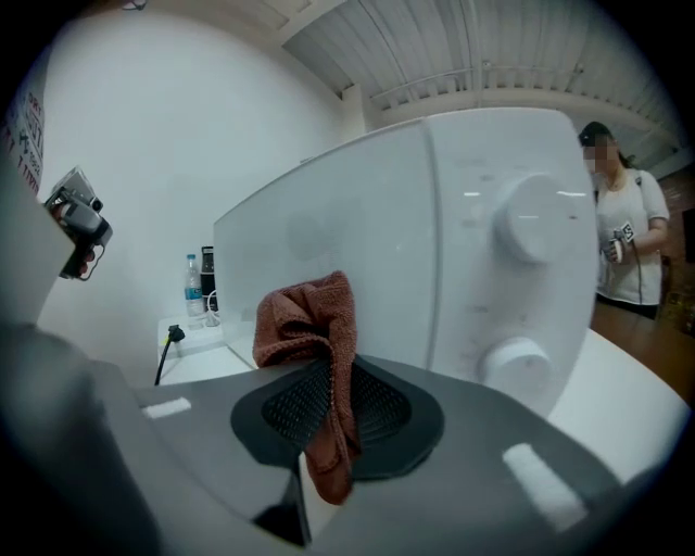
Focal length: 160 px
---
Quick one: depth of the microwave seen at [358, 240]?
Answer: That's 106 mm.
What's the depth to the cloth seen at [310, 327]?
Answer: Approximately 108 mm.
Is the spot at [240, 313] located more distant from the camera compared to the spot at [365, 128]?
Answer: No.
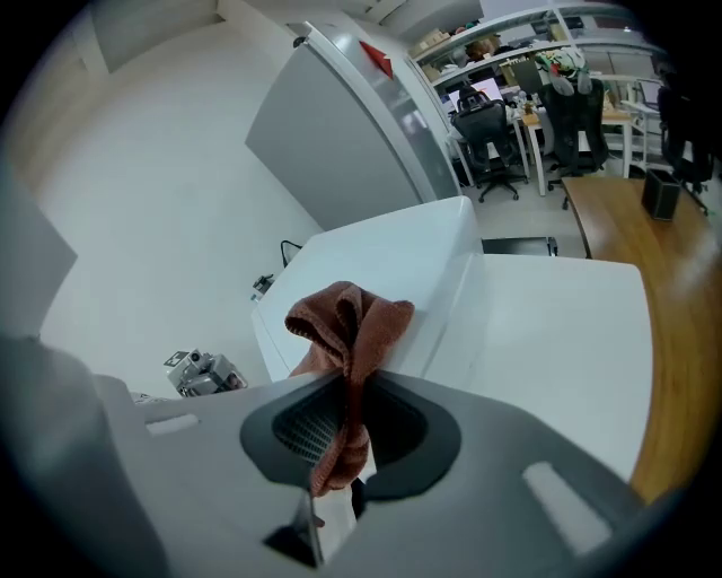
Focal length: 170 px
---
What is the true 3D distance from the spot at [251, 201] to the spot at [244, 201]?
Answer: Around 33 mm, point to point.
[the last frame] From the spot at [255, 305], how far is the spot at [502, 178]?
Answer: Approximately 3005 mm.
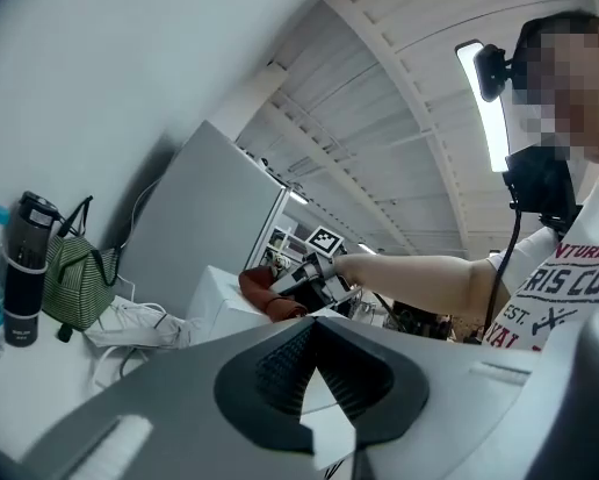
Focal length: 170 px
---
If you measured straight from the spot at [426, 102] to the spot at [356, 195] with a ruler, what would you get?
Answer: Close to 1852 mm.
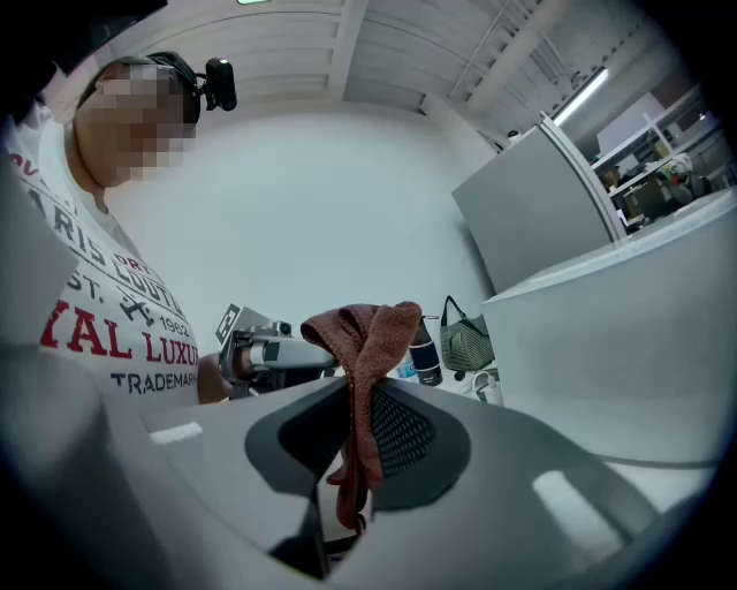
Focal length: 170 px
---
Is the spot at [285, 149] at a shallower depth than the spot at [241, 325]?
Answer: No.
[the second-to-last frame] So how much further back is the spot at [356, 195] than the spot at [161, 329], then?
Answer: The spot at [356, 195] is farther by 2494 mm.
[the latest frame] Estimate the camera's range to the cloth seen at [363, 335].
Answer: Roughly 106 mm from the viewpoint.
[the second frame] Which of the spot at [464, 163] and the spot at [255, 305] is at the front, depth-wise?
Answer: The closer one is the spot at [255, 305].
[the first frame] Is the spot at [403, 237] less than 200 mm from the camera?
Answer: Yes.
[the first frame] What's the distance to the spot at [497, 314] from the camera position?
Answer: Estimated at 68 mm.
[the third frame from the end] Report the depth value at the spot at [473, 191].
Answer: The camera is 2003 mm from the spot at [473, 191].
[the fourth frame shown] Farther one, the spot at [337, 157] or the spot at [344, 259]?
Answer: The spot at [337, 157] is the more distant one.
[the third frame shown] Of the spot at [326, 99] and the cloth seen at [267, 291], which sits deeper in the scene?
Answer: Looks like the spot at [326, 99].
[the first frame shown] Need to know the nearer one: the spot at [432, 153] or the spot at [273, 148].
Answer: The spot at [432, 153] is closest.
